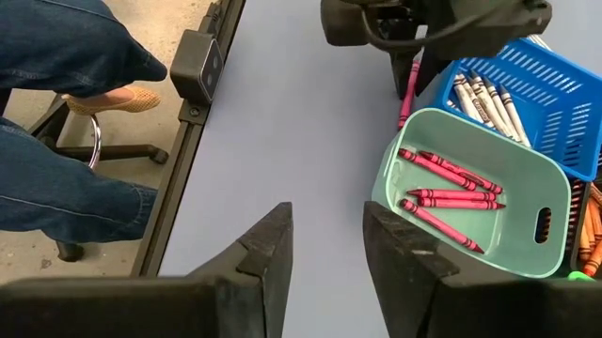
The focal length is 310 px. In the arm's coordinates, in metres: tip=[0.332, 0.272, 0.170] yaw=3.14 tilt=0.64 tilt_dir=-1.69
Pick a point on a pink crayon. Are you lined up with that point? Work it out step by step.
Pink crayon: at (408, 206)
Where the gripper would land, going straight down: (297, 242)
Offset right in the image ≈ 0.103 m
Offset up in the image ≈ 0.032 m
Image right, in the arm's axes = (cos(yaw), sin(yaw)) = (cos(3.14), sin(3.14)) = (-1.000, 0.002)
Image up, in the arm's axes = (-sin(yaw), cos(yaw)) = (-0.002, -1.000)
Move = offset right × image right + offset up × image up = 0.103 × (-1.000, 0.002) + 0.032 × (-0.002, -1.000) = (-0.103, -0.032) m
Target = tip + move = (0.332, 0.272) + (-0.103, -0.032) = (0.229, 0.240) m
Length of the move = √((-0.103)² + (-0.032)²) = 0.108 m
Lined up (within 0.02 m)? 0.108 ≥ 0.02, so no
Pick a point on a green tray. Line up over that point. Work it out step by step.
Green tray: at (437, 132)
Where the gripper would land, going straight down: (297, 242)
Offset right in the image ≈ 0.126 m
Offset up in the image ≈ 0.095 m
Image right, in the arm's axes = (cos(yaw), sin(yaw)) = (cos(3.14), sin(3.14)) = (-1.000, 0.002)
Image up, in the arm's axes = (-sin(yaw), cos(yaw)) = (-0.002, -1.000)
Move = offset right × image right + offset up × image up = 0.126 × (-1.000, 0.002) + 0.095 × (-0.002, -1.000) = (-0.126, -0.095) m
Target = tip + move = (0.332, 0.272) + (-0.126, -0.095) = (0.206, 0.177) m
Length of the move = √((-0.126)² + (-0.095)²) = 0.158 m
Lined up before the move (within 0.02 m)? 0.158 ≥ 0.02, so no
